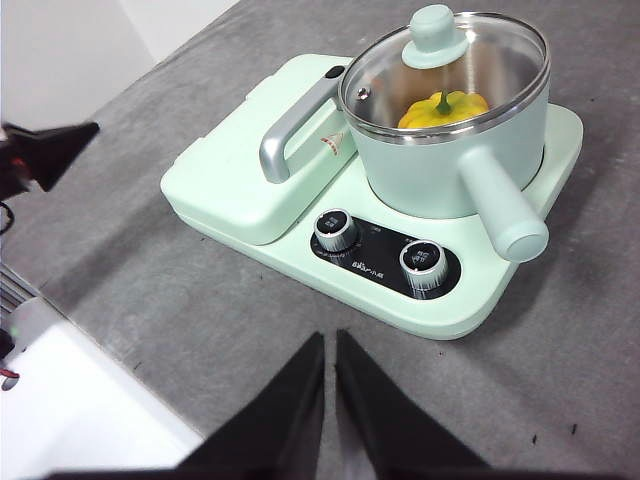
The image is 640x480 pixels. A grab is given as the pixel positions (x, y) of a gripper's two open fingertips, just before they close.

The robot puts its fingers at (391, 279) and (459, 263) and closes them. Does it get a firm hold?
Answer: Yes

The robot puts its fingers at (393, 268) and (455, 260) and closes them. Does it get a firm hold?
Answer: Yes

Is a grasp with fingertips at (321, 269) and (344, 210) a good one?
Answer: No

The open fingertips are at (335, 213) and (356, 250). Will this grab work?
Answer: Yes

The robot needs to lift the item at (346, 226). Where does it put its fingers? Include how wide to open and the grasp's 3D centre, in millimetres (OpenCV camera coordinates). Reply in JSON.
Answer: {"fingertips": [[311, 246], [356, 218]], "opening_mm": 46, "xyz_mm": [5, -6, 386]}

